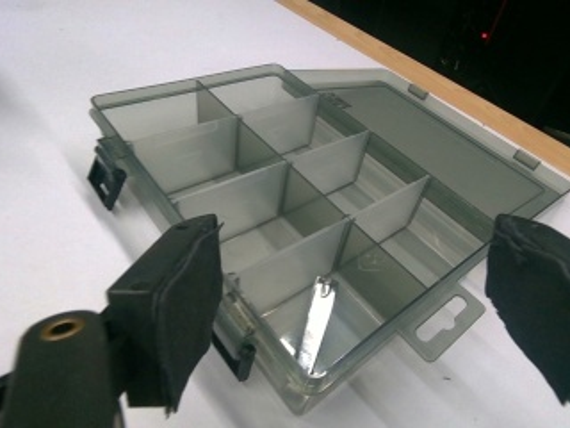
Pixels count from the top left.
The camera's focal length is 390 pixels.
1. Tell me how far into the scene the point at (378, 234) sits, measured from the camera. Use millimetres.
Around 216 millimetres.
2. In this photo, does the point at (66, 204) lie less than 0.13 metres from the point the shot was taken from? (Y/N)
N.
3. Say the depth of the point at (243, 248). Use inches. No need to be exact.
8 inches, roughly.
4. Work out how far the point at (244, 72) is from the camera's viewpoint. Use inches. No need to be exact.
It's 11 inches away.
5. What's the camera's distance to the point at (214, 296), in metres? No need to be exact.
0.09 metres or so.
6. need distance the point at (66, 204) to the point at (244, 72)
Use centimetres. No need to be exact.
Estimated: 14 centimetres.
